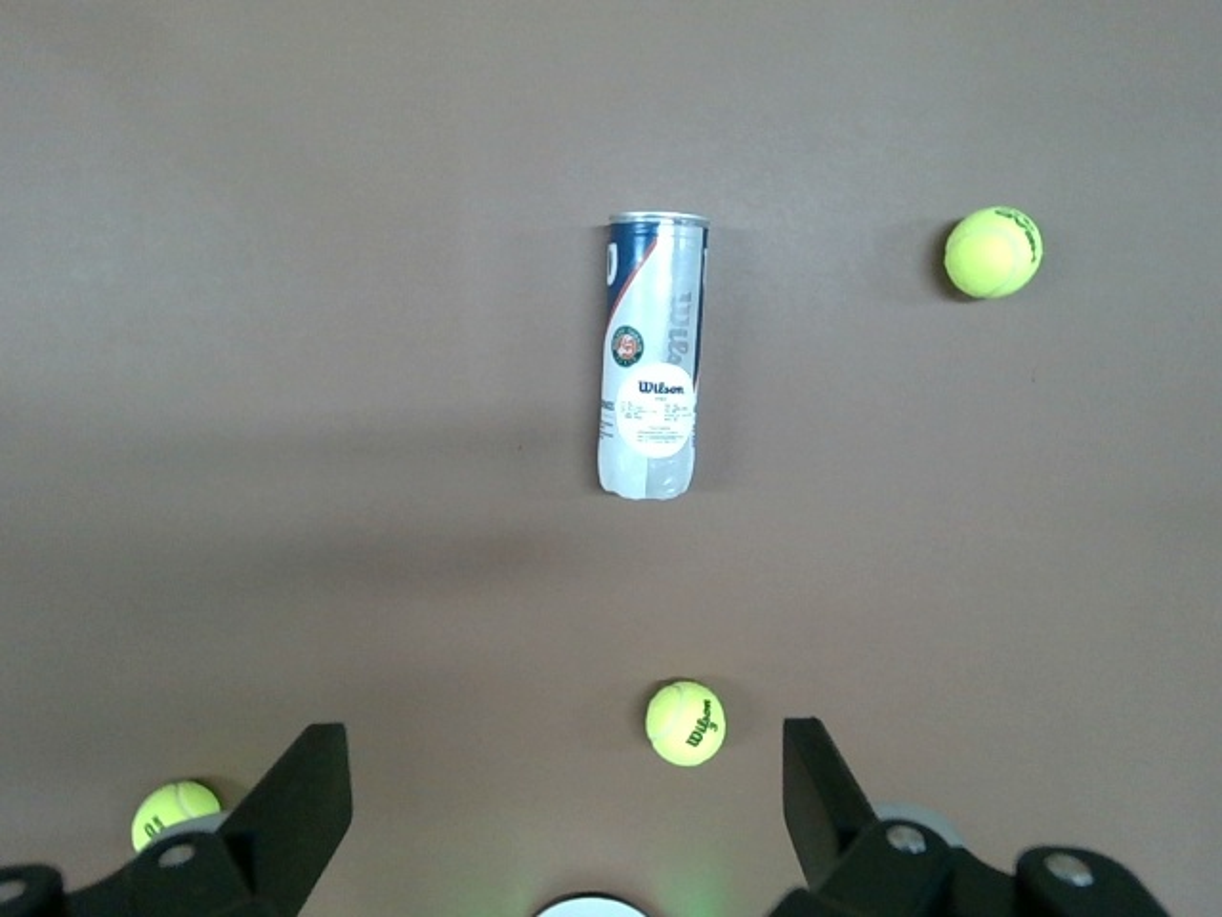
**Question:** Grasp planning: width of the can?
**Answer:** The can: about 6.9cm.

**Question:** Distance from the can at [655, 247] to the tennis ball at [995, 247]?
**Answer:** About 25.3cm apart.

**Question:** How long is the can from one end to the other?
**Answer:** Best guess, 20.6cm.

